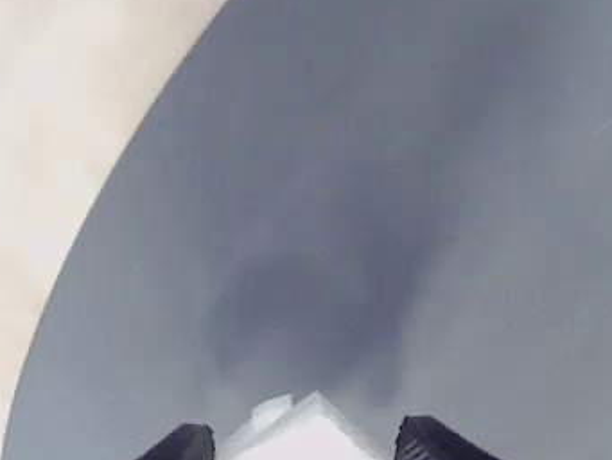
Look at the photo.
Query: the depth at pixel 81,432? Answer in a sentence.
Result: Measured from the camera, pixel 81,432 is 0.100 m away.
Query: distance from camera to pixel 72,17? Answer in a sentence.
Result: The camera sees pixel 72,17 at a depth of 0.092 m.
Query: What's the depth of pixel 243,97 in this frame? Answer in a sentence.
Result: The estimated depth of pixel 243,97 from the camera is 0.095 m.
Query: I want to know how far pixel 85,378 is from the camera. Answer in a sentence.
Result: The camera sees pixel 85,378 at a depth of 0.099 m.
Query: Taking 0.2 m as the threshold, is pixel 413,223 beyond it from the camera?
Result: no
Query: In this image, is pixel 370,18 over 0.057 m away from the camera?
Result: yes
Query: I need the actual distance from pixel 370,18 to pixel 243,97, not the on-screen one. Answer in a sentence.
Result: The segment joining pixel 370,18 and pixel 243,97 has a length of 0.030 m.
